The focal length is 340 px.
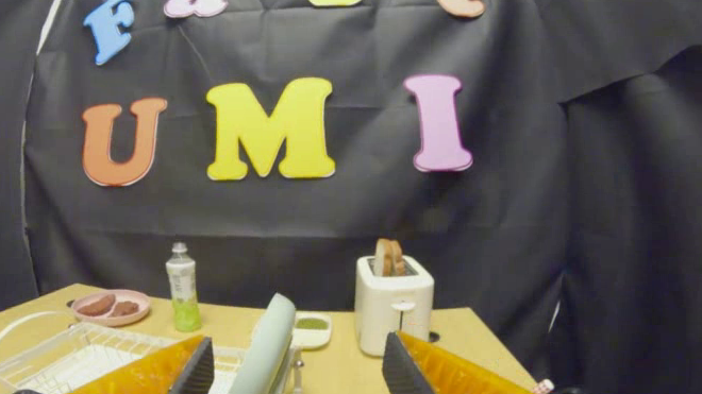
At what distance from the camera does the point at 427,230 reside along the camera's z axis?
0.882m

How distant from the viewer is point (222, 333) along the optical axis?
0.612 m

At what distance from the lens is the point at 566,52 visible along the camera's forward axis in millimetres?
761

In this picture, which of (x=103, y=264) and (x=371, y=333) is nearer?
(x=371, y=333)

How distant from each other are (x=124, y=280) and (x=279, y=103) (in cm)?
74.9

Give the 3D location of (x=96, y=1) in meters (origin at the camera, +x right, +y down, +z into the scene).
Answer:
(-0.934, -0.896, 0.813)

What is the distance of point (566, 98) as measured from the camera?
81.2cm

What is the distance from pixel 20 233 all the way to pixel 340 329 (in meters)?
1.119

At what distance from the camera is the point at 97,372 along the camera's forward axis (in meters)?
0.357

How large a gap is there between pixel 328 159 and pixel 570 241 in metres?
0.739

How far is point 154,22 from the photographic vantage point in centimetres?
83.1

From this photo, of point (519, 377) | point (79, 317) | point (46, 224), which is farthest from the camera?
point (46, 224)

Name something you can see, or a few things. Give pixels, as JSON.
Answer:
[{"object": "pale green round plate", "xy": [258, 367]}, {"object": "white wire dish rack", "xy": [81, 353]}]

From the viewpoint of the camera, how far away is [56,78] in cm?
80.2

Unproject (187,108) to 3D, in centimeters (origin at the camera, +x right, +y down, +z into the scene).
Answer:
(-44.6, -28.8, 84.8)

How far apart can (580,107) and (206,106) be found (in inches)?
41.24

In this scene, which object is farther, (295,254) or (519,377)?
(295,254)

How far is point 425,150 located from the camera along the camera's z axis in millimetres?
878
